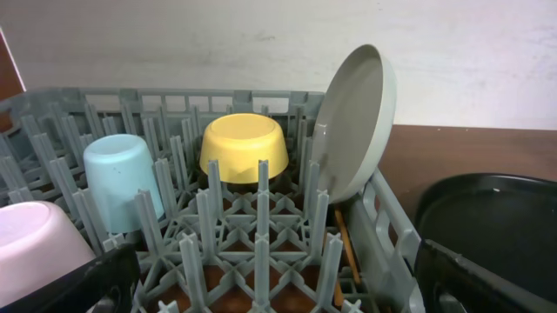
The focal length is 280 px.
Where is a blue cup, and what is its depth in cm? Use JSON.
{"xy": [117, 156], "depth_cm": 25.9}
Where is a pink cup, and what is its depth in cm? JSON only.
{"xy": [45, 250], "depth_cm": 17.7}
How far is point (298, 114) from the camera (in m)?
0.47
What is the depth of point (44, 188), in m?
0.39
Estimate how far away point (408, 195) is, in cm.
40.4
